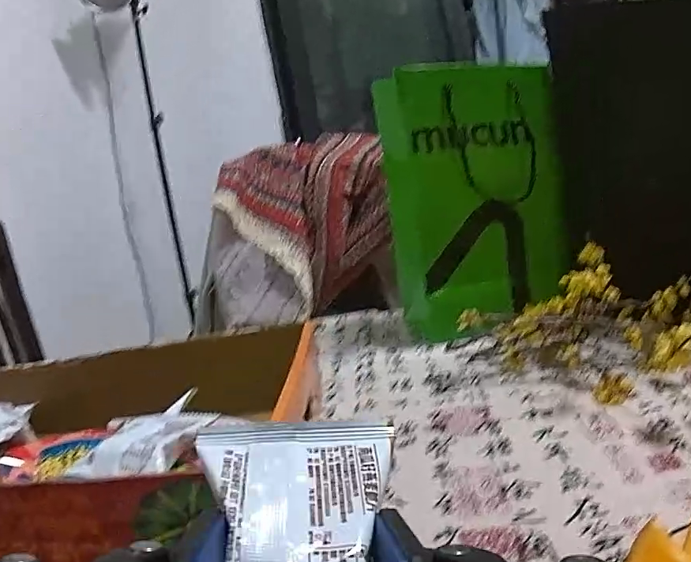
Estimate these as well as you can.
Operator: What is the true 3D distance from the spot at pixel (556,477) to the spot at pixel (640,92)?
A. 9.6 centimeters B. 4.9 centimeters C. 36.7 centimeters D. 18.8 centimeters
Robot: C.
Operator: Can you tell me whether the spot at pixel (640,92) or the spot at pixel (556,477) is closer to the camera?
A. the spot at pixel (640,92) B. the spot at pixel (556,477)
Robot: B.
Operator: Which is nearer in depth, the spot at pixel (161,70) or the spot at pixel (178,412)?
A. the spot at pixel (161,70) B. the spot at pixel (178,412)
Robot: B.
